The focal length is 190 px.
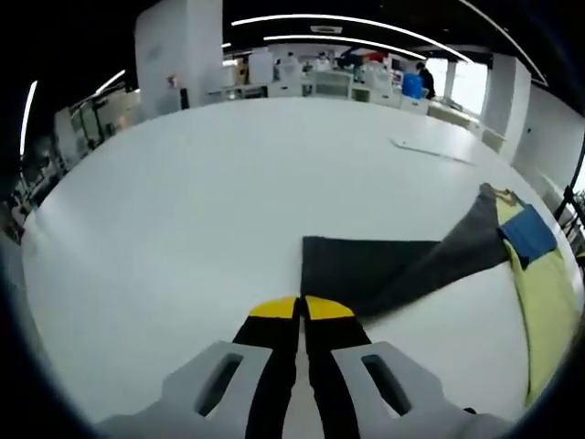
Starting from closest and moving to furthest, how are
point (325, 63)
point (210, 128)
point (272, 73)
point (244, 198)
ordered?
1. point (244, 198)
2. point (210, 128)
3. point (272, 73)
4. point (325, 63)

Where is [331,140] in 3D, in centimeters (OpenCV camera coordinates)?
(6.5, -16.3, 38.0)

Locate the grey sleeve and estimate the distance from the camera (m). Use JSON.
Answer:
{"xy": [384, 270], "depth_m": 0.155}

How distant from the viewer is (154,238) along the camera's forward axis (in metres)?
0.196

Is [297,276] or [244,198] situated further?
[244,198]

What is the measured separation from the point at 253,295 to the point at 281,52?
6.494m

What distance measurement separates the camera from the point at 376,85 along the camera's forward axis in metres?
1.708

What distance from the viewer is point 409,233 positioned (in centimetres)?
18.8

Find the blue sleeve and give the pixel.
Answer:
(530, 233)

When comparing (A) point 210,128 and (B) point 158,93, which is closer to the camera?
(A) point 210,128

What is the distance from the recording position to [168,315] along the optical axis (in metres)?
0.133

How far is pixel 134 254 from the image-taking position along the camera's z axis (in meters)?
0.175

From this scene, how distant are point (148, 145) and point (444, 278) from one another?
2.688ft

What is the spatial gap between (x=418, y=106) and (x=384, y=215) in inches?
96.34

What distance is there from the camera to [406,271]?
153mm

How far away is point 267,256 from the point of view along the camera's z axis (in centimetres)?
17.6

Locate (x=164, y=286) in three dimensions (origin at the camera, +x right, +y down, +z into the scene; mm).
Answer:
(-137, 69, 153)

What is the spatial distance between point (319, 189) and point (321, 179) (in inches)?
0.96

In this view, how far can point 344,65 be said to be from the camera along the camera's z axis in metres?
4.388

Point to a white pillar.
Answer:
(178, 46)
